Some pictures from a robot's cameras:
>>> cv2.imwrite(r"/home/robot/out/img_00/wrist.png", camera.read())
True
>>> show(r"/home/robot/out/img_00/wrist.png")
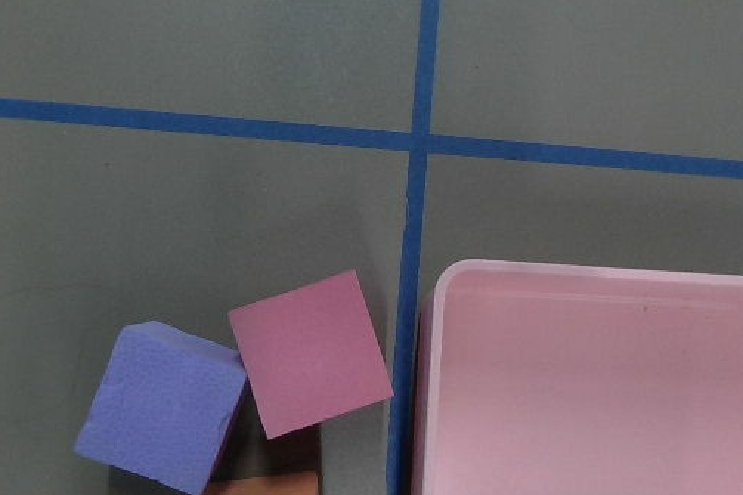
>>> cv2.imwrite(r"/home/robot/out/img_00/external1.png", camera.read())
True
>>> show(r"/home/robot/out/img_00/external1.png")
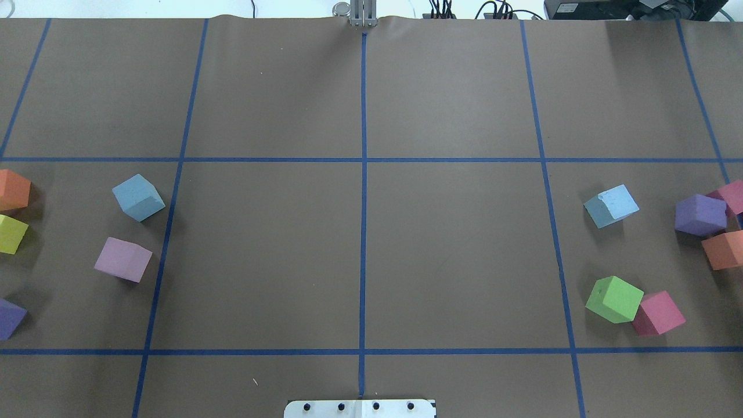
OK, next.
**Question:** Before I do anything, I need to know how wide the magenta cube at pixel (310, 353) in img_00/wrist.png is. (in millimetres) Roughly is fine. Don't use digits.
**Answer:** Fifty-seven millimetres.

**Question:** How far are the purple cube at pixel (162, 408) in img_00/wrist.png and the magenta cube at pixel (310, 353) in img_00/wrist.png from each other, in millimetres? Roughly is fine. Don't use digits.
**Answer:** Sixty-eight millimetres.

